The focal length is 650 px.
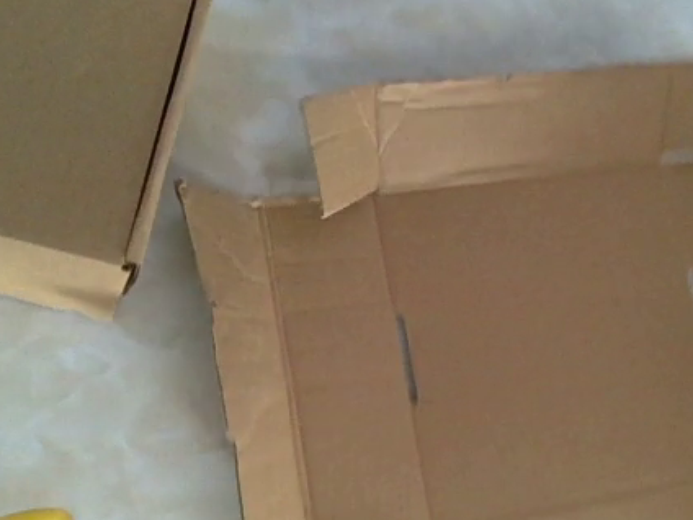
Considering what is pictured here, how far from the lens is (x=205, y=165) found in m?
0.268

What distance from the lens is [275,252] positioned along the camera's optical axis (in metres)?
0.269

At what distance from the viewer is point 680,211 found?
1.028 feet

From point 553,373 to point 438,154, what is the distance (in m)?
0.112

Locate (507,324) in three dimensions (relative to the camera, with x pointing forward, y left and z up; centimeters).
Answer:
(28.9, -7.4, -3.0)

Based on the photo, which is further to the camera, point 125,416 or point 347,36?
point 347,36

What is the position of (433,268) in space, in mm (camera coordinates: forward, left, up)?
(288, -39, -4)

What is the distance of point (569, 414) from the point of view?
283 millimetres

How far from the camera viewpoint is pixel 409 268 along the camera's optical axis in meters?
0.286

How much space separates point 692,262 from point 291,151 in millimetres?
201

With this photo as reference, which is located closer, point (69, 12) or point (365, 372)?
point (69, 12)

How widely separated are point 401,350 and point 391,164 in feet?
0.265

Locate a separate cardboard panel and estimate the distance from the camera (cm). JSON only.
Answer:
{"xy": [20, 95], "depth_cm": 19.5}

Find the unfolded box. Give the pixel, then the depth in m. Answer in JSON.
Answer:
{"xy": [558, 340], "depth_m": 0.291}

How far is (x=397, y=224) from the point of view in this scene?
29.0cm

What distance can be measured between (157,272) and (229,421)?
69mm

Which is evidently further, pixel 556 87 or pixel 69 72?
pixel 556 87

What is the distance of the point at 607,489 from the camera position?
0.277m

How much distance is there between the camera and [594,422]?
284 mm
